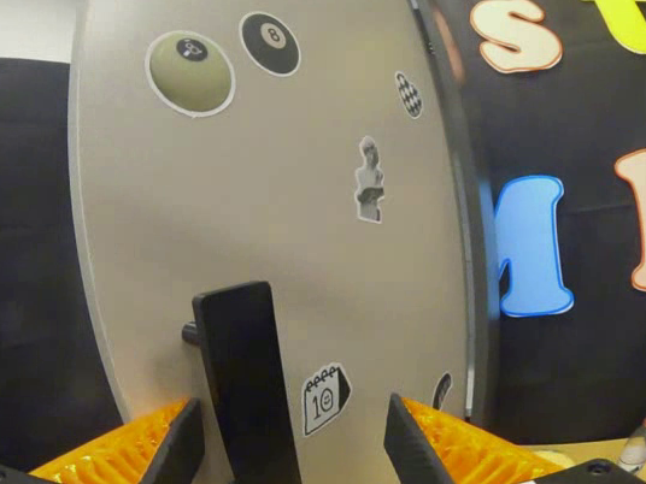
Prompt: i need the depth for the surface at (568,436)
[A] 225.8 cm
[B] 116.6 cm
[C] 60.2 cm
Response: [C]

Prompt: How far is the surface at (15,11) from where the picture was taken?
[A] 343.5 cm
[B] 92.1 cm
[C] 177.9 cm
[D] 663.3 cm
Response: [B]

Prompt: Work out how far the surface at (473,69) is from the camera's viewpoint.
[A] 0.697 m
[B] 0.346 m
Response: [A]

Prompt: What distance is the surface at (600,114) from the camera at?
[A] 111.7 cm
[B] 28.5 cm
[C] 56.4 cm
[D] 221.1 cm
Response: [C]

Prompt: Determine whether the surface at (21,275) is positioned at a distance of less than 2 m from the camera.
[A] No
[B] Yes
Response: [B]

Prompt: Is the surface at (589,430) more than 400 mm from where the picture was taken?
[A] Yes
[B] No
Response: [A]

